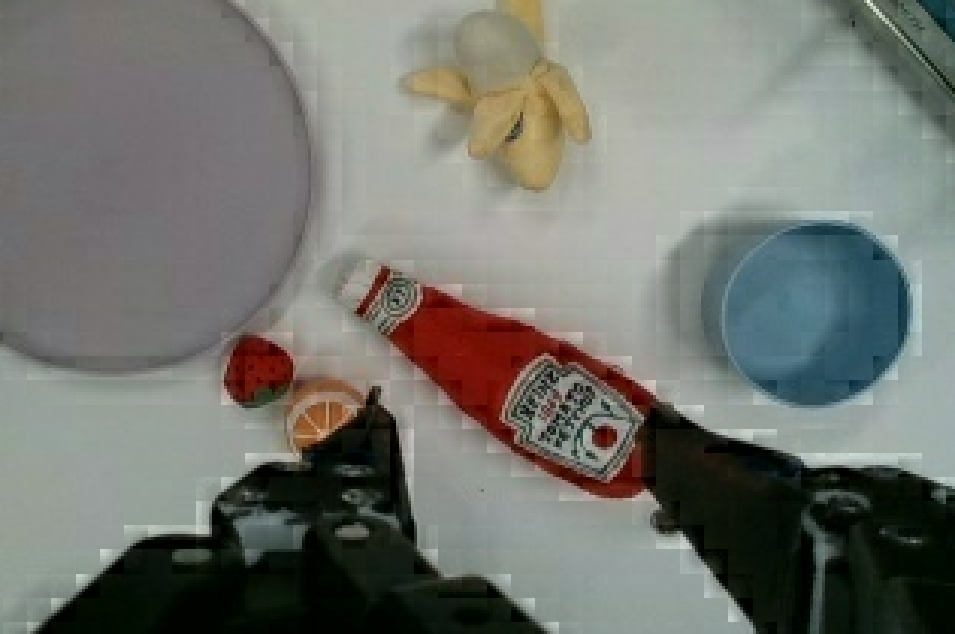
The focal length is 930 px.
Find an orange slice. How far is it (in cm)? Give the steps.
Pixel: (321, 412)
Edges: (284, 427), (349, 383)
Apparent size = √((349 - 284)² + (427 - 383)²) = 78 px
Physical size ≈ 4.7 cm
Depth = focal length · physical size / apparent size = 930 · 4.7 / 78 = 56.0 cm
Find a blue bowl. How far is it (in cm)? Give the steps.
Pixel: (814, 312)
Edges: (814, 221), (814, 403)
Apparent size = 403 - 221 = 182 px
Physical size ≈ 10.7 cm
Depth = focal length · physical size / apparent size = 930 · 10.7 / 182 = 54.7 cm
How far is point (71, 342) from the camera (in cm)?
56.3
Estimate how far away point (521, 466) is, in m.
0.571
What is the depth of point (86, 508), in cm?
56.1
